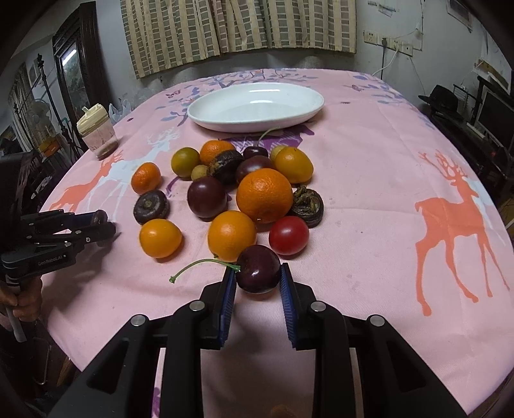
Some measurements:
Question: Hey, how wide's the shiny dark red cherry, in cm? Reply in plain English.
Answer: The shiny dark red cherry: about 2.4 centimeters.

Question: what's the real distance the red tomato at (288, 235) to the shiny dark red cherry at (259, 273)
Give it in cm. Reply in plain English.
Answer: Around 4.0 centimeters.

